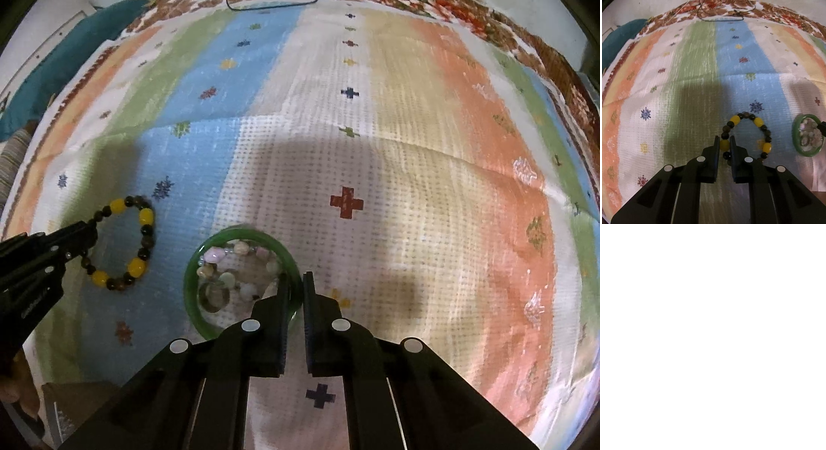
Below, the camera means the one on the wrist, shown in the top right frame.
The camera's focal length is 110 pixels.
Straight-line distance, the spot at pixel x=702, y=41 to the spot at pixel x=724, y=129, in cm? 25.3 cm.
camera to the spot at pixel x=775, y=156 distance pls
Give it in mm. 122 mm.
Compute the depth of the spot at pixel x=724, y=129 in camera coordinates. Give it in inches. 5.3 in.
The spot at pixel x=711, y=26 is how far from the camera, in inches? 11.6 in.
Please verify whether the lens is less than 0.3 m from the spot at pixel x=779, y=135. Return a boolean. True
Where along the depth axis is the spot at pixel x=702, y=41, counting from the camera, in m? 0.248 m.
